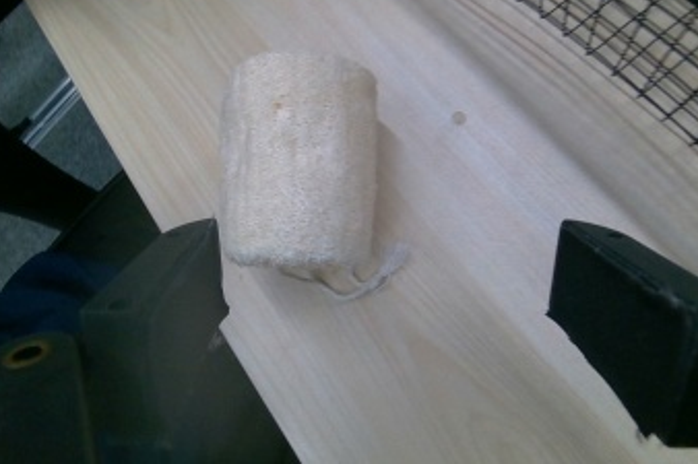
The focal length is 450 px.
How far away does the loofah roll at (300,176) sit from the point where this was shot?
The depth is 15.8 centimeters.
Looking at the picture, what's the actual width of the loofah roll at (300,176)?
Approximately 6.0 centimeters.
